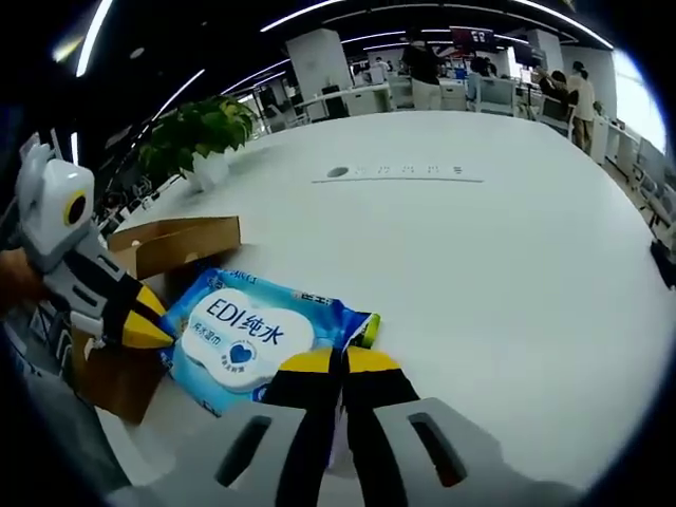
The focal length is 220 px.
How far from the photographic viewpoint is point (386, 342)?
0.15 m

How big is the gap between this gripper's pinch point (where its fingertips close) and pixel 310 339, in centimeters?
2.9

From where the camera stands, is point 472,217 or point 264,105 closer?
point 472,217

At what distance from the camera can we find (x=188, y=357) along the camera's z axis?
121 millimetres

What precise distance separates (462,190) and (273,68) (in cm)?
655.8

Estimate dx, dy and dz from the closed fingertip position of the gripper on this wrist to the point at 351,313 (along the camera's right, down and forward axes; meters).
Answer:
(-0.004, -0.016, 0.008)

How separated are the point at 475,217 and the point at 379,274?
14.0 cm

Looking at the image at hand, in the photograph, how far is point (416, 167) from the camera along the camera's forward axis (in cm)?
34.4

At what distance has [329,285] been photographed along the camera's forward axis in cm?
20.9

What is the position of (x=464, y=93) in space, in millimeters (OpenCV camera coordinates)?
(1455, -1822, 1811)

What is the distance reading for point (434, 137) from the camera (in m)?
0.44

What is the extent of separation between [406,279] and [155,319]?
0.23 m

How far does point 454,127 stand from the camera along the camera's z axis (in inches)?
19.25

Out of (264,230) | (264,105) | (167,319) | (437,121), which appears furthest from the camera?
(264,105)

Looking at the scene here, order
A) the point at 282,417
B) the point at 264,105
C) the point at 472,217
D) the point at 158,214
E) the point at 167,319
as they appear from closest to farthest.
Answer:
the point at 282,417
the point at 167,319
the point at 472,217
the point at 158,214
the point at 264,105

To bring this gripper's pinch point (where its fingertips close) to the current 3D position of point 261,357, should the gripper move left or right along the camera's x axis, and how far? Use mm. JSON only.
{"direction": "left", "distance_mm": 58}

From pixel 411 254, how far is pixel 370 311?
0.07 meters

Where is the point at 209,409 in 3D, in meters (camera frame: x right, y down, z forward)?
(-0.080, 0.099, 0.093)

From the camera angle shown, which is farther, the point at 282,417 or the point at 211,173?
the point at 211,173

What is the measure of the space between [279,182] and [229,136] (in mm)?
262

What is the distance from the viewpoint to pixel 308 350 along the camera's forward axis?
12.3cm

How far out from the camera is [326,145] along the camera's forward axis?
0.56 metres

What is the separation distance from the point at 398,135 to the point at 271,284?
1.624ft

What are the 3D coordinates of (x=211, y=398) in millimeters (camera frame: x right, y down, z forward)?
(-79, 93, 98)

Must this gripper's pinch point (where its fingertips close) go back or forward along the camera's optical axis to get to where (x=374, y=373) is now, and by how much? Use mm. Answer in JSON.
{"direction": "back", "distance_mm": 48}

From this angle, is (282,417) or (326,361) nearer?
(282,417)

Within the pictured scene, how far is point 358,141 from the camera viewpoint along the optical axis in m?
0.52
